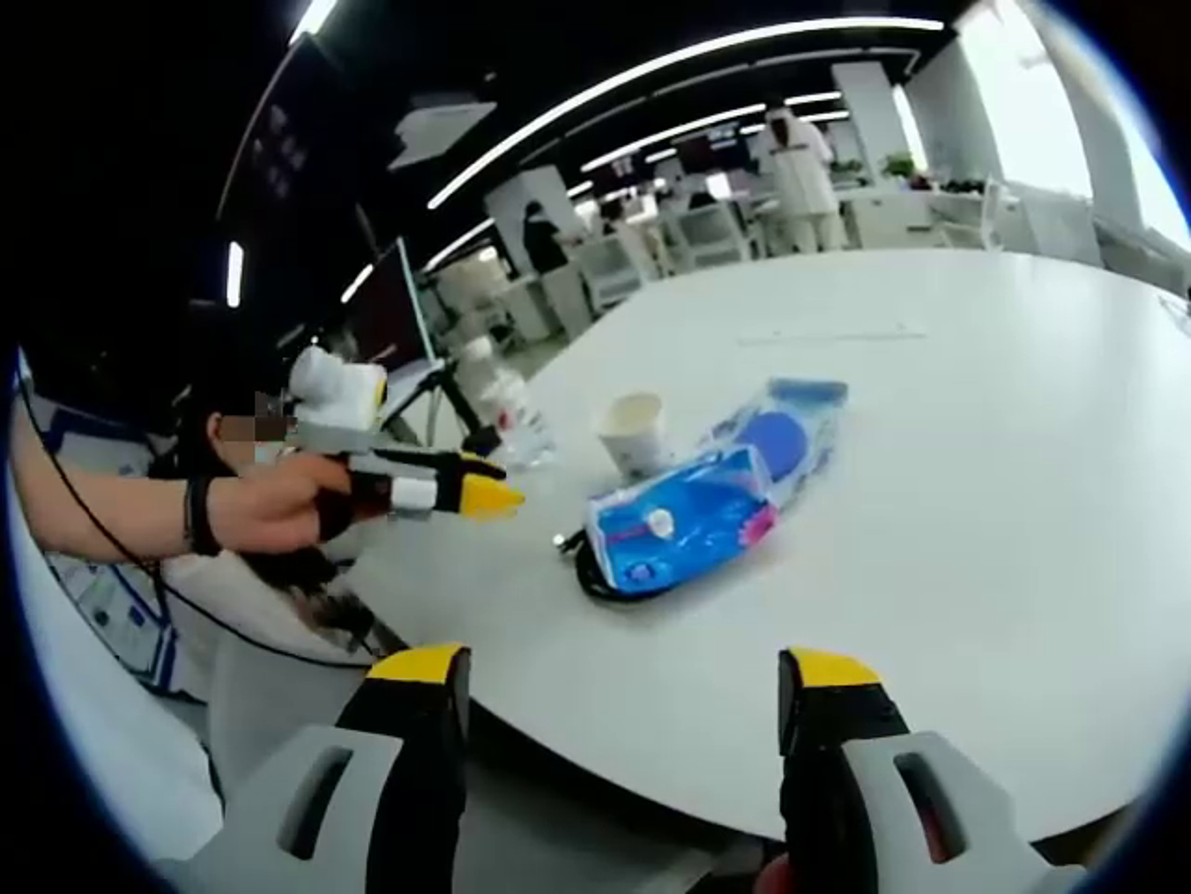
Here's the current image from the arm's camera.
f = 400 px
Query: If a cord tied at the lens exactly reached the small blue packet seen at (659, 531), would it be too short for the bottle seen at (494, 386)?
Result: yes
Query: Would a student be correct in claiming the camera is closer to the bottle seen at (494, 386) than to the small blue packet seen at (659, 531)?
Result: no
